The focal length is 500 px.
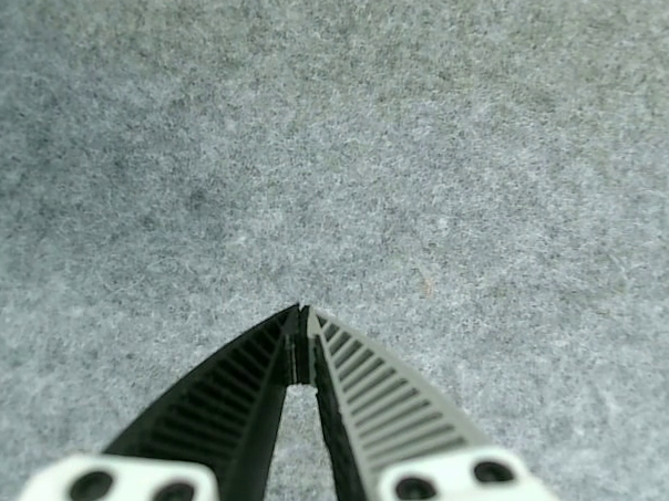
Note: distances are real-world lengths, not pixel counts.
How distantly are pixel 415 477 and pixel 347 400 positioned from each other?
0.082 ft

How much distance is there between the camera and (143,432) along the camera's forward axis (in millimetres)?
83

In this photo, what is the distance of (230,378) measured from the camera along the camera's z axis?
0.334 ft

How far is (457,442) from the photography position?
0.270ft

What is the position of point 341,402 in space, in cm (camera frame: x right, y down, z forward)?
(0.1, 2.8, 9.5)

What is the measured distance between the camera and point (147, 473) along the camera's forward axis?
71 millimetres

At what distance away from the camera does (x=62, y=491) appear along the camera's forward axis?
67 mm

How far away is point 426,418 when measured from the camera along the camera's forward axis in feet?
0.290

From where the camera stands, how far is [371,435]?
0.283 ft

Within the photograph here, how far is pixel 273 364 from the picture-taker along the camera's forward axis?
11.0 centimetres

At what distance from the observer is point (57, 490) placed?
0.221ft

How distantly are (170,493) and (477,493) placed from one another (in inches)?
1.66

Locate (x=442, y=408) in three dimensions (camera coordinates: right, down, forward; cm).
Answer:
(1.9, 2.8, 9.0)

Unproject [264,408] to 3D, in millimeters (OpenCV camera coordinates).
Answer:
(-14, 32, 102)
